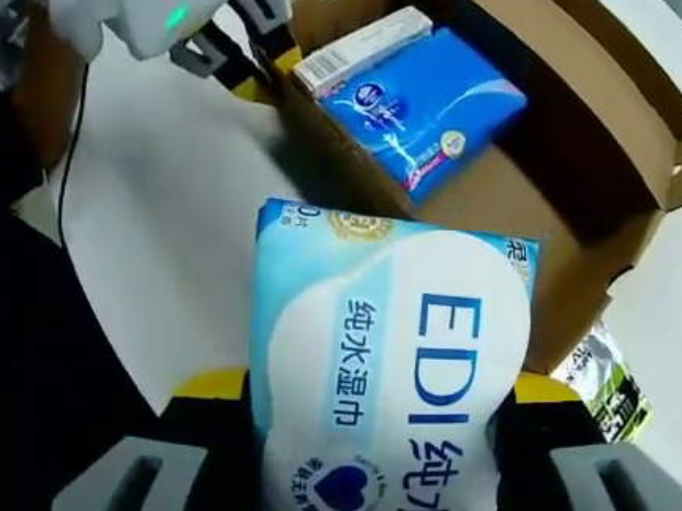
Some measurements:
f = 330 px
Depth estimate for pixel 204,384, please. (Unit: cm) 9 cm
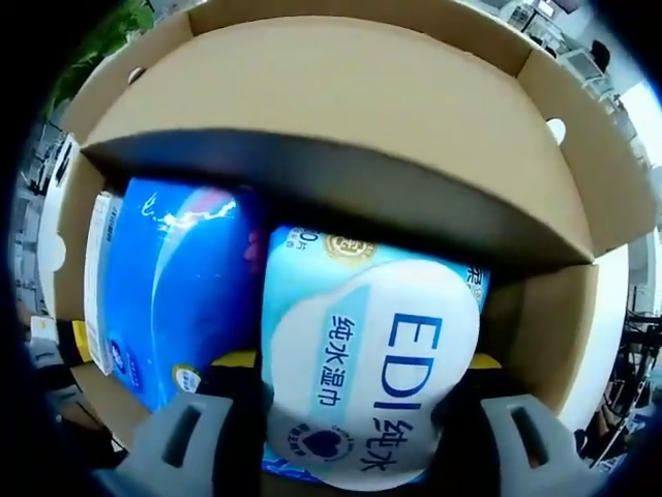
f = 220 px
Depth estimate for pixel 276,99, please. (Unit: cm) 4 cm
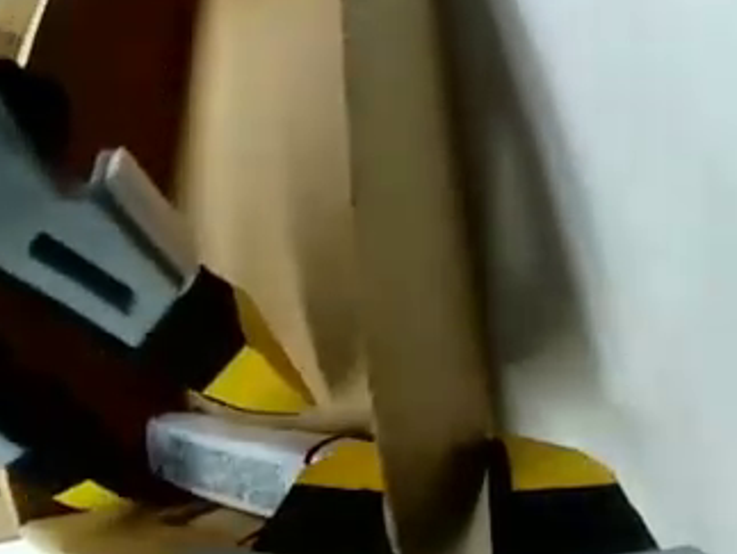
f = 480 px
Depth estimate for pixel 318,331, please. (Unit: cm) 17 cm
